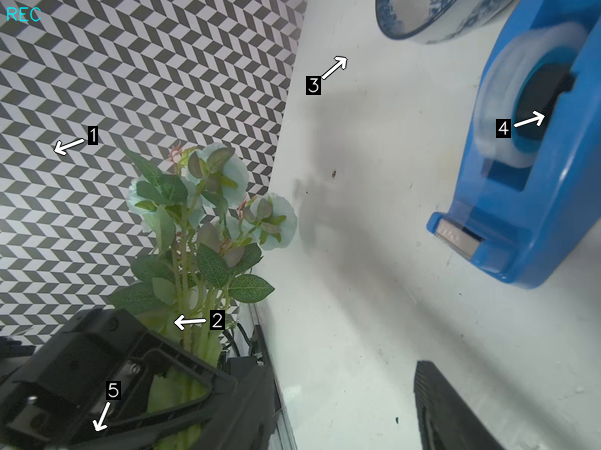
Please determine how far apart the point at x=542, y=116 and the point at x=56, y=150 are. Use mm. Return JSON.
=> {"result_mm": 684}
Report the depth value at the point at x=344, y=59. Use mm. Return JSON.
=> {"result_mm": 325}
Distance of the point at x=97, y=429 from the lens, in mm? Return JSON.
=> {"result_mm": 139}
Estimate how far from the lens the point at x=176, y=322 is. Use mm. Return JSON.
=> {"result_mm": 197}
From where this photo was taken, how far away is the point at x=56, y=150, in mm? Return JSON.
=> {"result_mm": 512}
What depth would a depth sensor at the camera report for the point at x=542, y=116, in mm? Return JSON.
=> {"result_mm": 87}
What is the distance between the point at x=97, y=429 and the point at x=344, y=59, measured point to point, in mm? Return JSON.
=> {"result_mm": 387}
